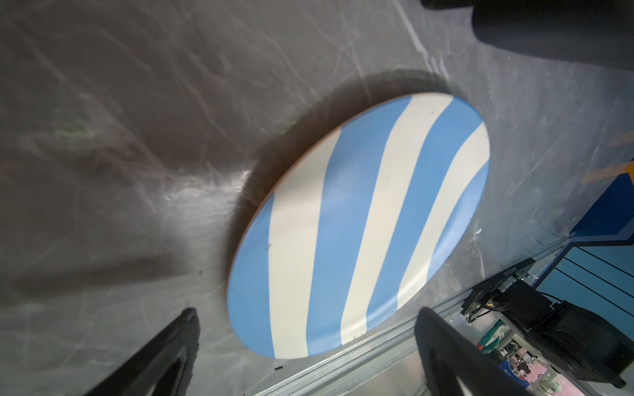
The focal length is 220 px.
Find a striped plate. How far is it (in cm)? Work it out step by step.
Location: (360, 223)
Edges: (242, 342), (474, 110)
Apparent span = √((474 − 242)² + (342 − 110)²) = 328 px
Real span ≈ 18.8 cm
Distance = focal length × real span / apparent span = 220 × 18.8 / 328 = 12.6 cm
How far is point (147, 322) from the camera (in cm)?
11.0
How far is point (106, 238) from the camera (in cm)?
8.3
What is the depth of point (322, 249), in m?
0.136
